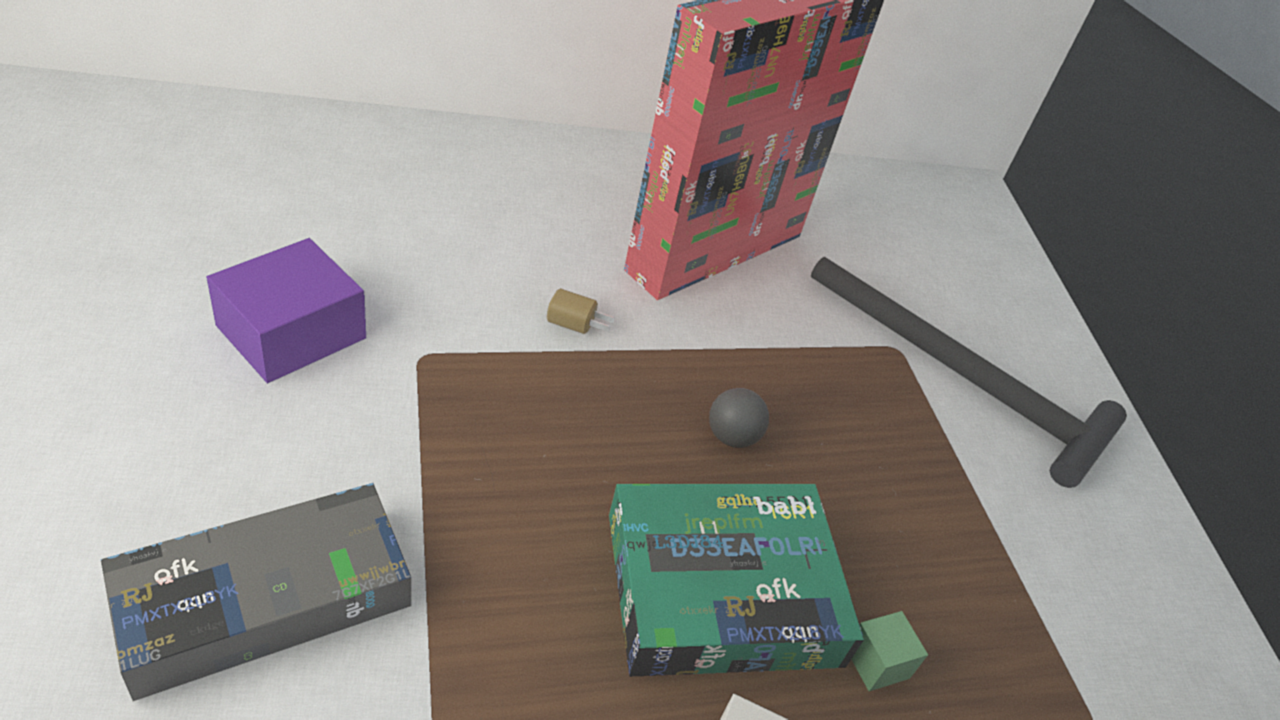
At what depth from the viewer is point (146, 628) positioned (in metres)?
0.575

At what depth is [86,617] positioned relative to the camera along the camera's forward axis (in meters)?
0.612

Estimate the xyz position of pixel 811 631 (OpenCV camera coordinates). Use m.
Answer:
(0.114, 0.181, 0.645)

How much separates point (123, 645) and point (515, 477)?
283 mm

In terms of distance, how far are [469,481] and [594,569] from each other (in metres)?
0.119

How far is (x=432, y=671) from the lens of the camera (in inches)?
24.59

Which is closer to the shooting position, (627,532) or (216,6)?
(627,532)

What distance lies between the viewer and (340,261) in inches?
34.77

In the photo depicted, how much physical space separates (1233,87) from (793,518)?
343.3 centimetres

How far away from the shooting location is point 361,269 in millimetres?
880

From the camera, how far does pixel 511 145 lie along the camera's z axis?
1.060 metres

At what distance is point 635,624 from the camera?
2.064 feet

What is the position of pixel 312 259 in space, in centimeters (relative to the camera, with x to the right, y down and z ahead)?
(-26.9, -8.3, 79.7)

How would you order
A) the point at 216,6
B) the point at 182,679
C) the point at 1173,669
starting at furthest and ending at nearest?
the point at 216,6
the point at 1173,669
the point at 182,679

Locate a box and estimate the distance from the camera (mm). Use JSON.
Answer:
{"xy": [742, 132], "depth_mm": 831}

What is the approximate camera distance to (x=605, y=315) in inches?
34.16

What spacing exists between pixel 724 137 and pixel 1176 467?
1570 mm

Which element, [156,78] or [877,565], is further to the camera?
[156,78]

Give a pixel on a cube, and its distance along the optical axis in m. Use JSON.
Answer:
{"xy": [888, 651], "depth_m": 0.652}
